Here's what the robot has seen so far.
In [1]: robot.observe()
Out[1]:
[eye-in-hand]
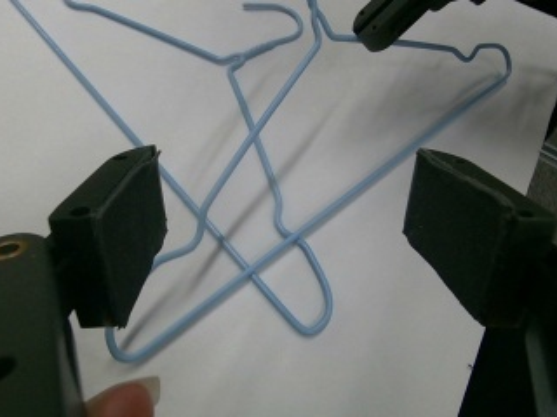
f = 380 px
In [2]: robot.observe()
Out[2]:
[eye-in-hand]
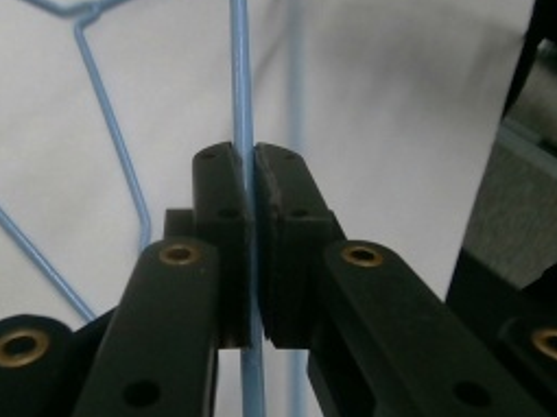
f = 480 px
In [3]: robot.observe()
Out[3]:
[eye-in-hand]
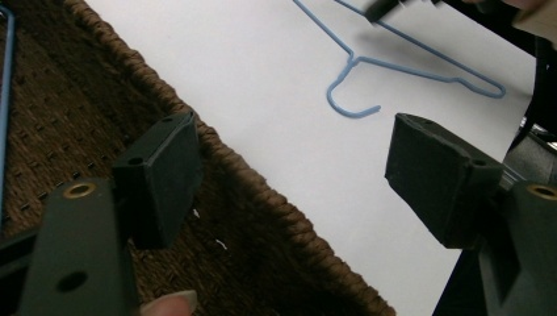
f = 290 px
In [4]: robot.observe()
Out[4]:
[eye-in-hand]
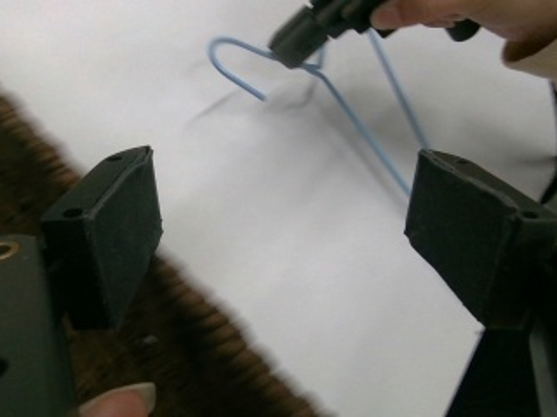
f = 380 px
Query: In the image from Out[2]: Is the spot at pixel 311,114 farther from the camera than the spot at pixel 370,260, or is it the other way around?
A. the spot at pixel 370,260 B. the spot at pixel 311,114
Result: B.
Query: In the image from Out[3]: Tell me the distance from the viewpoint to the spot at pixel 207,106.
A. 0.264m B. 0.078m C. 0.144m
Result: A.
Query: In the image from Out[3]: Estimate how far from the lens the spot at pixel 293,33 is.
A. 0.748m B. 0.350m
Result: B.
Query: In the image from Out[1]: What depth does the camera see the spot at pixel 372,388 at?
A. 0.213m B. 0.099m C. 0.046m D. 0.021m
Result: A.
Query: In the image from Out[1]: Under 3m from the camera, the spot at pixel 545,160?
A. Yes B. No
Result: A.
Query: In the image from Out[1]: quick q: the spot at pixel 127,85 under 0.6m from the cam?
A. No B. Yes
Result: B.
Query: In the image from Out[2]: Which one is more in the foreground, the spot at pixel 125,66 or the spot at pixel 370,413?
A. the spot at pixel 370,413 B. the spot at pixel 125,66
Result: A.
